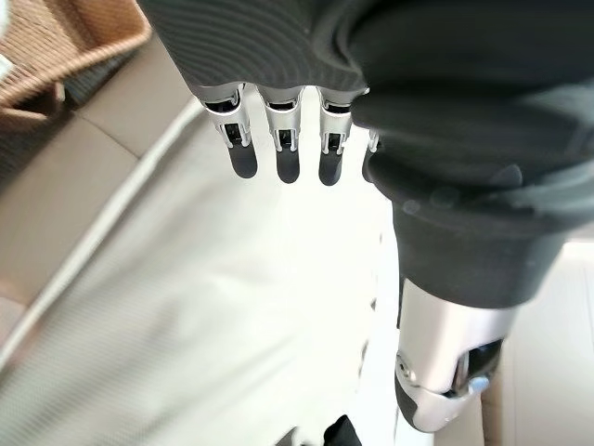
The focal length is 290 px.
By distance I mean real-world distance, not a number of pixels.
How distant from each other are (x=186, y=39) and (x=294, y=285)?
34.4 cm

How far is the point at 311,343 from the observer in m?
0.416

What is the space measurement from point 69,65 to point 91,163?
6.45 inches

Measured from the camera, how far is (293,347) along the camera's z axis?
386 mm

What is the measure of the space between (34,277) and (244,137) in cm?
32.5

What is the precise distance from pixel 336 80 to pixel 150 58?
50.2cm

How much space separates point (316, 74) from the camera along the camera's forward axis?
72mm

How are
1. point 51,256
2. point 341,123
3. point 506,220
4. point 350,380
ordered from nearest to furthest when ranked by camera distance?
point 506,220, point 341,123, point 51,256, point 350,380

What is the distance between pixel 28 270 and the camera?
31.5cm

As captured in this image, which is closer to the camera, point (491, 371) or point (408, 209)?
point (408, 209)

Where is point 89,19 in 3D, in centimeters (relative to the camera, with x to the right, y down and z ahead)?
(-32.0, -32.6, 42.6)

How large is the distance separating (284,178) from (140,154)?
316 millimetres

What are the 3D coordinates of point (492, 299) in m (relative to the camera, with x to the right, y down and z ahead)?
(0.047, 0.015, 0.075)

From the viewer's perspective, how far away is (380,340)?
657 mm

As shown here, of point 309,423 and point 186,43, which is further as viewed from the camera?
point 309,423

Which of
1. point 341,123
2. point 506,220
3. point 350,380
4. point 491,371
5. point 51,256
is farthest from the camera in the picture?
point 350,380

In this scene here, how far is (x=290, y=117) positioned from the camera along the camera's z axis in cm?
15.9

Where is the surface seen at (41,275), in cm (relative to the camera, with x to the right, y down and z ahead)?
(-29.1, 3.8, 32.0)

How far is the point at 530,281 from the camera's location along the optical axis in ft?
0.229

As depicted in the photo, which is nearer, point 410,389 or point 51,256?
point 410,389

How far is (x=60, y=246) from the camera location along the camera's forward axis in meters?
0.336

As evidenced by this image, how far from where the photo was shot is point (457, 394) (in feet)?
0.328

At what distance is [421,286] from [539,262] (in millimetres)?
28
